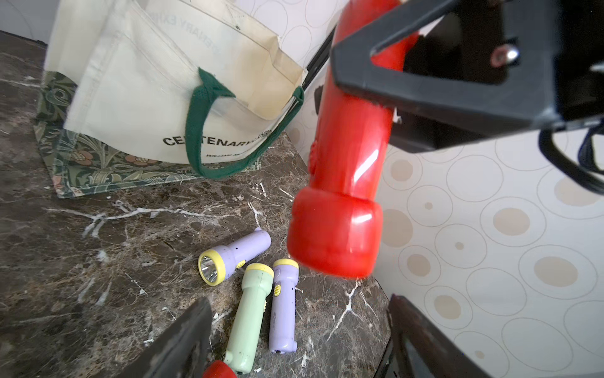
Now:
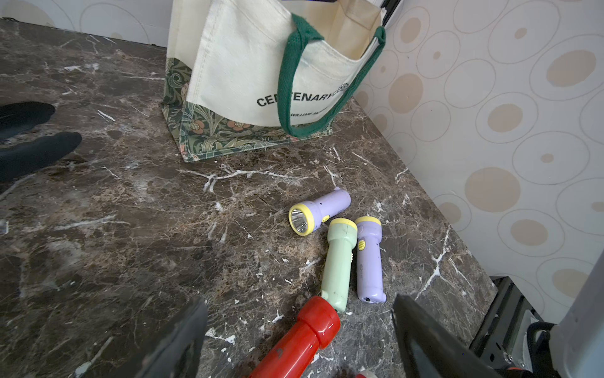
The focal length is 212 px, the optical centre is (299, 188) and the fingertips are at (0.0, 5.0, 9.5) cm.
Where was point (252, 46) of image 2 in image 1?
[154, 88]
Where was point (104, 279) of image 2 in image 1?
out of view
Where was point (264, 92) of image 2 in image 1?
[171, 133]
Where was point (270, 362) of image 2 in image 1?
out of view
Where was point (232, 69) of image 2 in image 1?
[130, 104]
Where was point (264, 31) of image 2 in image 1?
[167, 77]
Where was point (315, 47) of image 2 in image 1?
[226, 101]
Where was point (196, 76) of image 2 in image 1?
[79, 104]
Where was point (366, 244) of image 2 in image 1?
[281, 289]
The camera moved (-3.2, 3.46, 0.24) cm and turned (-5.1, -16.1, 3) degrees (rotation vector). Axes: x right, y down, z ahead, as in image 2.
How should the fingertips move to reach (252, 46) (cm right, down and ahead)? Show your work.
In image 1: (154, 88)
Lens distortion: small, but non-square pixels can throw off triangulation
Depth ≈ 21.9 cm
Right of the camera ≈ -4.8 cm
Down from the camera ≈ -13.8 cm
Offset = (right, down, depth) - fingertips = (-4.8, -13.8, 21.9) - (0.0, 5.0, 9.5) = (-4.8, -18.8, 12.4) cm
Between the fingers? no
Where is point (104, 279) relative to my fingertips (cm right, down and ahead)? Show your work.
In image 1: out of view, so can't triangulate
Depth ≈ 21.0 cm
Right of the camera ≈ -19.3 cm
Down from the camera ≈ 8.4 cm
Offset = (right, down, depth) - fingertips = (-19.3, 8.4, 21.0) - (0.0, 5.0, 9.5) = (-19.3, 3.4, 11.5) cm
Between the fingers? no
